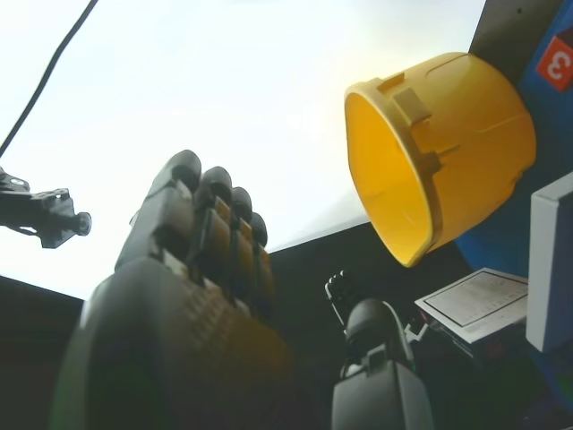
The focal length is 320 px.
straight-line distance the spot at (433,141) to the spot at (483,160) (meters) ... 0.05
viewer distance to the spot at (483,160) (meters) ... 0.25
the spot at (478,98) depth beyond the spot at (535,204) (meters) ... 0.07
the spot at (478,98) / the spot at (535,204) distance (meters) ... 0.12
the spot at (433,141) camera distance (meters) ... 0.23
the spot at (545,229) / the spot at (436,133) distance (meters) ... 0.10
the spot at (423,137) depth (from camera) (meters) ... 0.23
